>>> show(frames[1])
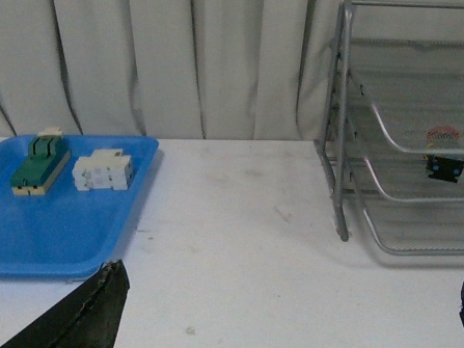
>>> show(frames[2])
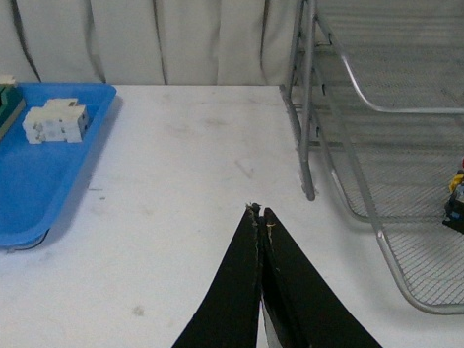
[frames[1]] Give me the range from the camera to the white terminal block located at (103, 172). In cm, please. around 61.1 cm
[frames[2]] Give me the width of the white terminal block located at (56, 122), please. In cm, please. around 8.5 cm
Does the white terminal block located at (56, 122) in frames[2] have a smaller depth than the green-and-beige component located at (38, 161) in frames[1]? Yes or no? yes
